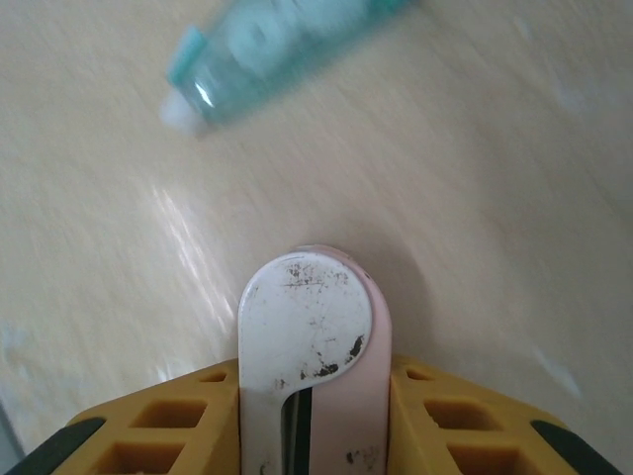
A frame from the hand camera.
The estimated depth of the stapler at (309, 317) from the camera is 3 inches.
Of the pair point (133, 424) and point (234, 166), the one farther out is point (234, 166).
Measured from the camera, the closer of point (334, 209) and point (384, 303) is point (384, 303).
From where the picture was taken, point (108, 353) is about 4 inches away.
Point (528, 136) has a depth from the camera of 4 inches.
